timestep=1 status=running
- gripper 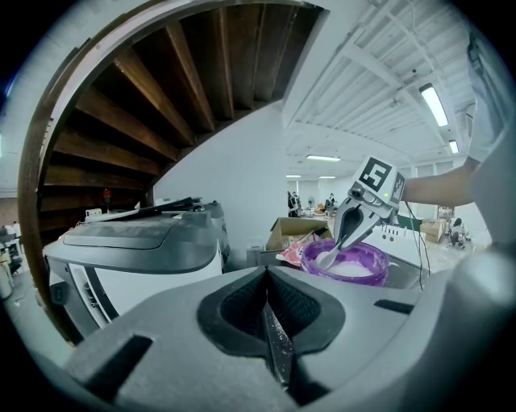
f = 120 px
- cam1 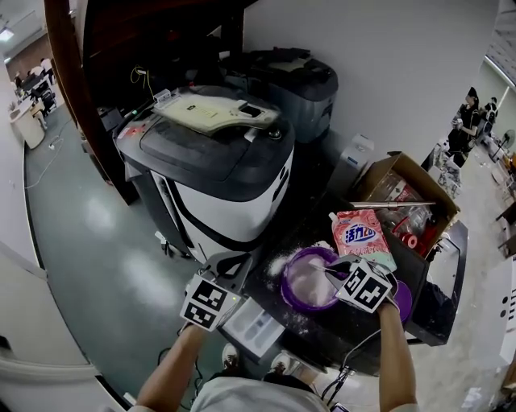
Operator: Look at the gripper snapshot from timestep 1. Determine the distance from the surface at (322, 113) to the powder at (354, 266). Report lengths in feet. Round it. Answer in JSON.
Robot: {"estimate_ft": 8}
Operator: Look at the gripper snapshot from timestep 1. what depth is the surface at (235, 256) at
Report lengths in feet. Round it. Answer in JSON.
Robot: {"estimate_ft": 5}
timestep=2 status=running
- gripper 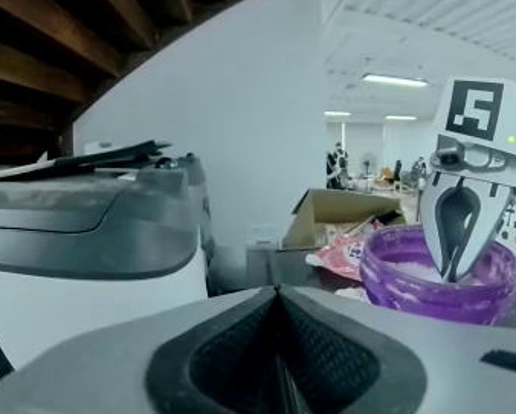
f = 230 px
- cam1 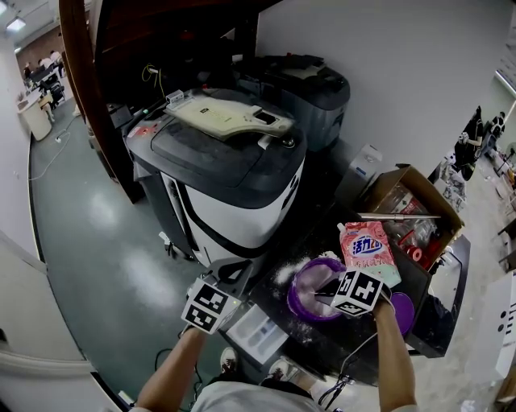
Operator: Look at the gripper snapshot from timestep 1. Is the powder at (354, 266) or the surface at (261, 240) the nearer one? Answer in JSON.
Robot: {"estimate": "powder at (354, 266)"}
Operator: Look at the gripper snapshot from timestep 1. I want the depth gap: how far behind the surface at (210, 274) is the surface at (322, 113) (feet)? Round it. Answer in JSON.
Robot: {"estimate_ft": 5}
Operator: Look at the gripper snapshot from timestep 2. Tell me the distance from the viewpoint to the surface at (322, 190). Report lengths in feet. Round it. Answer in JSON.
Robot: {"estimate_ft": 3}
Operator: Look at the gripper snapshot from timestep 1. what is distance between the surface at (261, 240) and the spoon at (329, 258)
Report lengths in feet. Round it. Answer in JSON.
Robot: {"estimate_ft": 3}
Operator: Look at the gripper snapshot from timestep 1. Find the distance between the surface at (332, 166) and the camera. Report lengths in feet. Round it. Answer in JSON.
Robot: {"estimate_ft": 14}
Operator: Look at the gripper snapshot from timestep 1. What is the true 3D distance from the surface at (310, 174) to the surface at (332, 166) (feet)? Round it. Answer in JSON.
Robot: {"estimate_ft": 3}
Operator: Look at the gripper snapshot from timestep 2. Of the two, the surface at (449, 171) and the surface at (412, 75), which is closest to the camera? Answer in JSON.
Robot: {"estimate": "surface at (449, 171)"}
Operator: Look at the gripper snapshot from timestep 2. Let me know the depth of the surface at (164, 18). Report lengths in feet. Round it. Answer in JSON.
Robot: {"estimate_ft": 3}
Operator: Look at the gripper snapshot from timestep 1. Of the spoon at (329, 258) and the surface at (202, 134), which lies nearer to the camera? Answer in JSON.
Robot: {"estimate": "spoon at (329, 258)"}
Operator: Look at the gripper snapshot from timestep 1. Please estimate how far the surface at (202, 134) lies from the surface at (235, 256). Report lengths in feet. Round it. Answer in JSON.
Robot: {"estimate_ft": 5}
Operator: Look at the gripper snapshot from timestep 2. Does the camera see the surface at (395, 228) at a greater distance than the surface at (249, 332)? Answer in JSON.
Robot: {"estimate": true}
